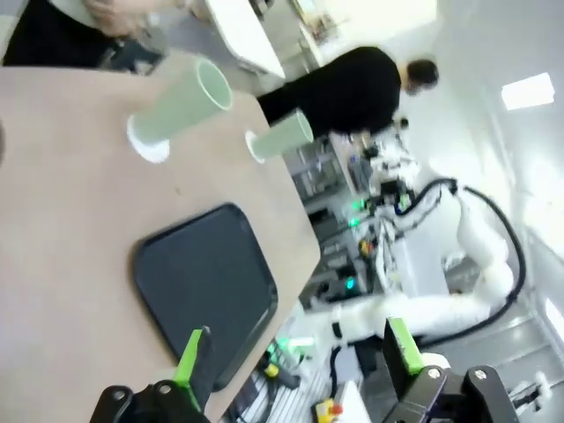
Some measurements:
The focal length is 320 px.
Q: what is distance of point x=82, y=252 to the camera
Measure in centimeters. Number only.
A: 34.5
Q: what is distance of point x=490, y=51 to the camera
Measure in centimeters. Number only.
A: 250.1
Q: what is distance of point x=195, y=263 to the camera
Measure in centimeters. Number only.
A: 53.2
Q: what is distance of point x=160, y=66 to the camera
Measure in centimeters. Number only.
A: 208.7
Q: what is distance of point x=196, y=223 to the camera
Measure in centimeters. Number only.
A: 56.9
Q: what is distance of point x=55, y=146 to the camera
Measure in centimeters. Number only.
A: 34.5
